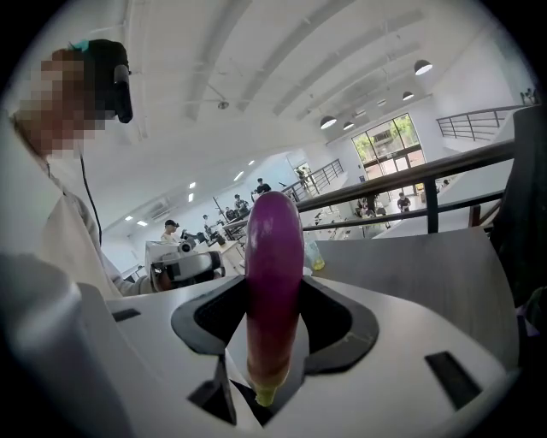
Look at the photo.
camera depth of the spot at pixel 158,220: 4.72 meters
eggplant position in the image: 274,256
